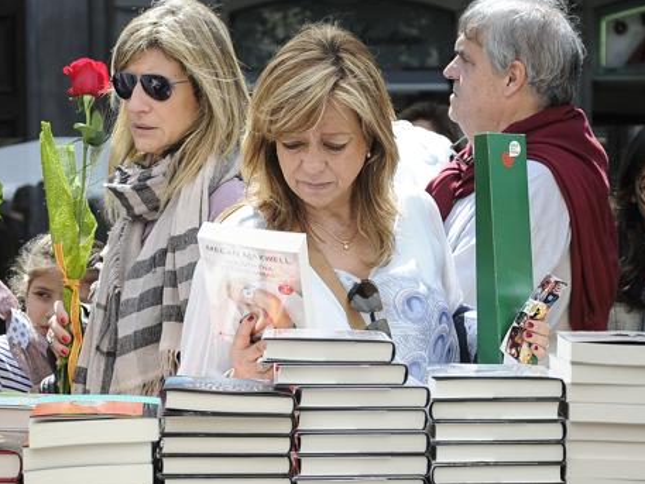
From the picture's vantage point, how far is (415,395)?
16.1ft

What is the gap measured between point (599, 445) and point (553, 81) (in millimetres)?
2853

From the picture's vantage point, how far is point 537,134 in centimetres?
767

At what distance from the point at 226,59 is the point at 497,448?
270 cm

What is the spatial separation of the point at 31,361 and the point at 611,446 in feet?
13.6

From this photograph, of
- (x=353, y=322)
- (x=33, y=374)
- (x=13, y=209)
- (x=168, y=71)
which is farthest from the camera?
(x=13, y=209)

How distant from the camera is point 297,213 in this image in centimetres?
604

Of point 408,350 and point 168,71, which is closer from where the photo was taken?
point 408,350

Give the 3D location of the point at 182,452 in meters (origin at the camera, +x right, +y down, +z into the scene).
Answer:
(-0.22, 0.32, 4.75)

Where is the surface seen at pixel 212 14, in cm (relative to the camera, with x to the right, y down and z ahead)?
(-27, -56, 757)

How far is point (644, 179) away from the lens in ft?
30.5

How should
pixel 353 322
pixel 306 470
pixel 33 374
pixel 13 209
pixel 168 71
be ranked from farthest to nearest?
pixel 13 209, pixel 33 374, pixel 168 71, pixel 353 322, pixel 306 470

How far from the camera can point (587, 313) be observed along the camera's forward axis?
761 cm

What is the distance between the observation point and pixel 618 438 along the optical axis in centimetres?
505

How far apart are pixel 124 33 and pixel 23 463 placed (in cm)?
281

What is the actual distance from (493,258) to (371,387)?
2.99 ft

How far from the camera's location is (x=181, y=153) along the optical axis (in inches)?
287

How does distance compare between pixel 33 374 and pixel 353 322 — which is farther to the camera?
pixel 33 374

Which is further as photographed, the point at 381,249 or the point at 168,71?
the point at 168,71

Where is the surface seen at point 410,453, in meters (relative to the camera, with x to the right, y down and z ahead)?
(0.14, 0.34, 4.89)

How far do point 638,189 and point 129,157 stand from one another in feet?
7.24

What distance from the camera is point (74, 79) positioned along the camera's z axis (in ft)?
24.7

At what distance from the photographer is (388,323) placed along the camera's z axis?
574 cm
